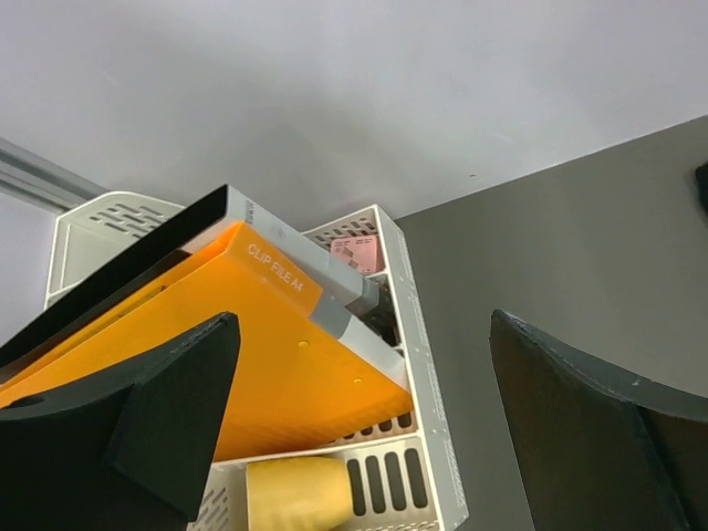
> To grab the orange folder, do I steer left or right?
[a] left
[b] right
a
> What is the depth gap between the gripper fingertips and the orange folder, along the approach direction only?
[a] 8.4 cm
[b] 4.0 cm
a
